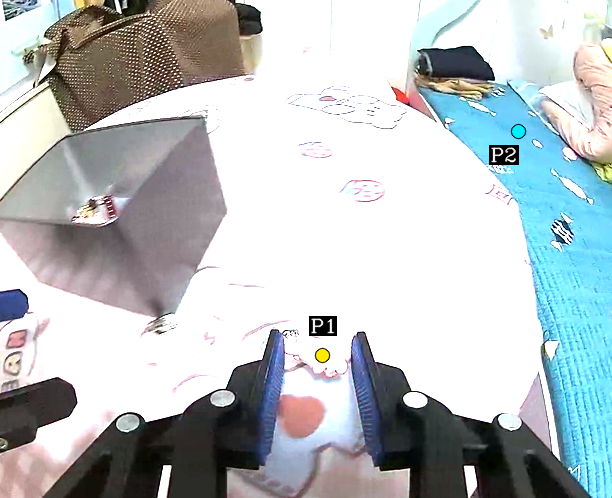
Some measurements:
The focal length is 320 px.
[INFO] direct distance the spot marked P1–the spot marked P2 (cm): 117.5
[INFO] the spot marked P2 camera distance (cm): 89.5
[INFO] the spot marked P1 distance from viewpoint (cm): 12.7
